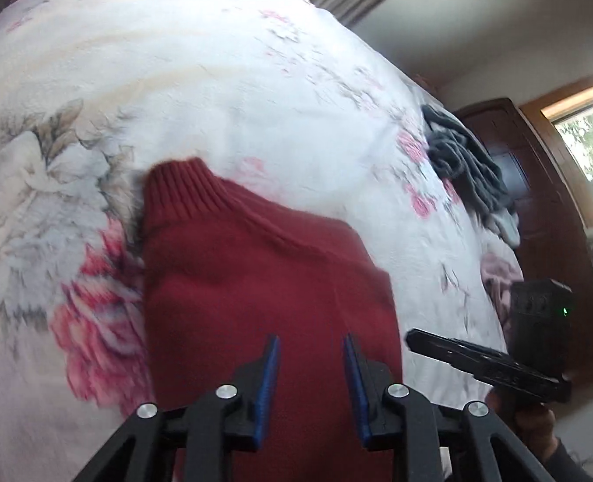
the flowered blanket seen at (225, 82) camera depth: 0.353 m
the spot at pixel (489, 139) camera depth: 1.169 m
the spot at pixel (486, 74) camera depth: 1.313 m
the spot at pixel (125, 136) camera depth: 0.208 m
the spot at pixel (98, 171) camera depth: 0.176 m
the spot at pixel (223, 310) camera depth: 0.161 m
